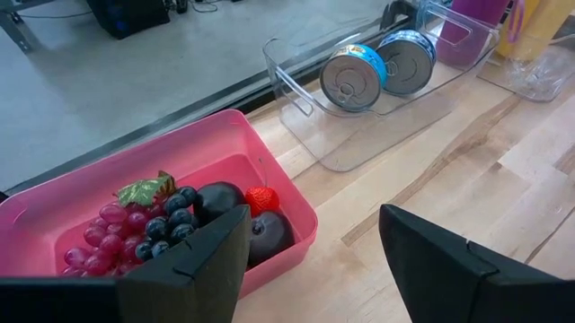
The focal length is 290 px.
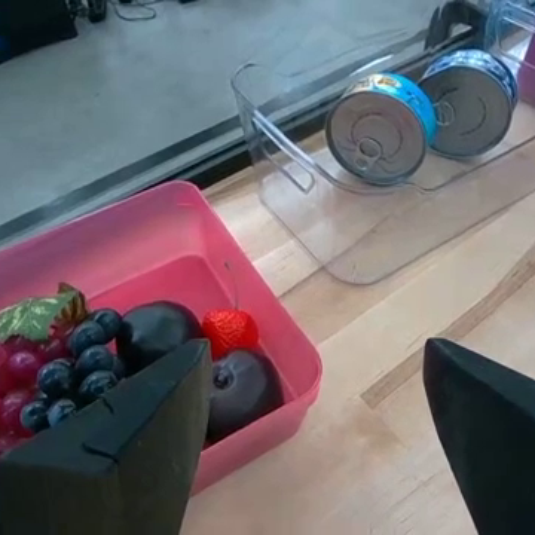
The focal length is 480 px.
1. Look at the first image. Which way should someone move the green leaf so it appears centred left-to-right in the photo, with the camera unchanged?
right
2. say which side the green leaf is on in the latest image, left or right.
left
